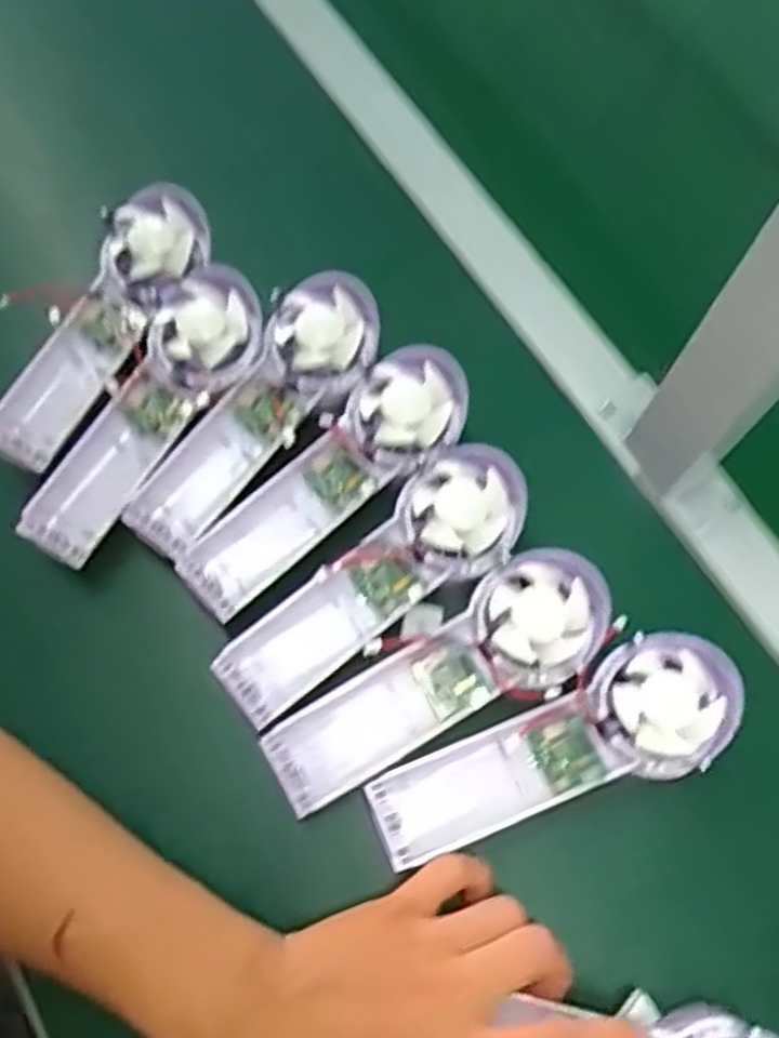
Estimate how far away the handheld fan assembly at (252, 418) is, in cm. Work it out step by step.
Opposite edges: (365, 285), (149, 546)
Real size ≈ 18.2 cm
Size in pixels = √((365 - 149)² + (546 - 285)²) = 339 px
Focal length ≈ 830 px
Distance = focal length · real size / size in pixels = 830 · 18.2 / 339 = 44.6 cm
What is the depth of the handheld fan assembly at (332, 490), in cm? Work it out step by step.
Opposite edges: (185, 583), (460, 368)
Real size ≈ 18.3 cm
Size in pixels = √((460 - 185)² + (583 - 368)²) = 349 px
Distance = focal length · real size / size in pixels = 830 · 18.3 / 349 = 43.5 cm
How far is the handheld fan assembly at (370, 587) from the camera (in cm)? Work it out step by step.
Opposite edges: (245, 717), (518, 466)
Real size ≈ 18.6 cm
Size in pixels = √((518 - 245)² + (717 - 466)²) = 371 px
Distance = focal length · real size / size in pixels = 830 · 18.6 / 371 = 41.6 cm
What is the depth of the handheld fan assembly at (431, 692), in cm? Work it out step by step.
Opposite edges: (282, 786), (605, 581)
Real size ≈ 18.3 cm
Size in pixels = √((605 - 282)² + (786 - 581)²) = 383 px
Distance = focal length · real size / size in pixels = 830 · 18.3 / 383 = 39.7 cm
